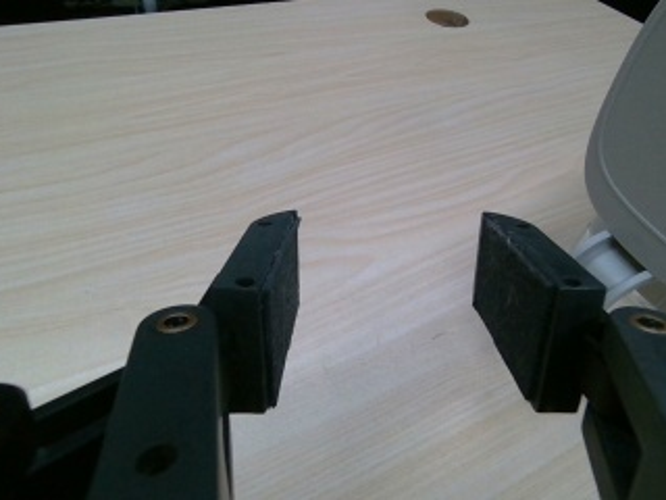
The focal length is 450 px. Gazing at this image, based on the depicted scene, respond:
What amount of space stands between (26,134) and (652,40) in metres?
0.353

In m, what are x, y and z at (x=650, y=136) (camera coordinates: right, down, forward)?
(0.095, -0.034, 0.128)

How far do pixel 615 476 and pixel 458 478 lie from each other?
0.137 metres

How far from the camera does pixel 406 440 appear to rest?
7.62 inches

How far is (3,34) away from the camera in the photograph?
0.401 meters

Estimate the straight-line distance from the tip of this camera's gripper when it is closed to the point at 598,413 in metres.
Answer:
0.058

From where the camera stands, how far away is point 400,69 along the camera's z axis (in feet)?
1.346

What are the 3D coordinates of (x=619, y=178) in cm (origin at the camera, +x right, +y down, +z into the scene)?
(9.4, -2.4, 14.2)

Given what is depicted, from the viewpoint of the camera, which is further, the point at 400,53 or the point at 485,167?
the point at 400,53

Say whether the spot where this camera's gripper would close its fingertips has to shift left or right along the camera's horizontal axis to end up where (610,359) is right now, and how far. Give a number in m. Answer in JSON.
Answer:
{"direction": "right", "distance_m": 0.033}

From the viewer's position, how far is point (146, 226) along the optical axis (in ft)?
0.874

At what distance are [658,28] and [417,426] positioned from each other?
0.553ft

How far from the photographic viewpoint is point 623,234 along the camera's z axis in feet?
0.475

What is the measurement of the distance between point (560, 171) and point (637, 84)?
21.3 cm

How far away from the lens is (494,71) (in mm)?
422

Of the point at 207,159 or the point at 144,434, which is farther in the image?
the point at 207,159

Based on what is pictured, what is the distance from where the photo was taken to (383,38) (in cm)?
45.1

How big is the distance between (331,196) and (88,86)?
8.60 inches

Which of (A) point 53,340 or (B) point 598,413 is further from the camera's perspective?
(A) point 53,340

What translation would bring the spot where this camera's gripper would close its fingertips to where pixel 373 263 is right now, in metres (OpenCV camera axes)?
(0.012, 0.012, 0.150)

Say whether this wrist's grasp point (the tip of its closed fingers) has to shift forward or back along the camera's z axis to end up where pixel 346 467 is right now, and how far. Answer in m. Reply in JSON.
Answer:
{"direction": "forward", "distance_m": 0.078}

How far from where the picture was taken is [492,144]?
13.47 inches

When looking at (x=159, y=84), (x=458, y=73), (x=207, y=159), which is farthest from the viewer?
(x=458, y=73)

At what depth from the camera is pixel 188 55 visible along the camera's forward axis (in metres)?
0.399

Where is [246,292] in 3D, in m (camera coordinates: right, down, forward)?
(-0.015, 0.007, 0.079)

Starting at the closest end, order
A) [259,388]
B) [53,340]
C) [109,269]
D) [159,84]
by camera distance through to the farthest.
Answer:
[259,388] < [53,340] < [109,269] < [159,84]

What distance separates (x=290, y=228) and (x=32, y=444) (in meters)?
0.062
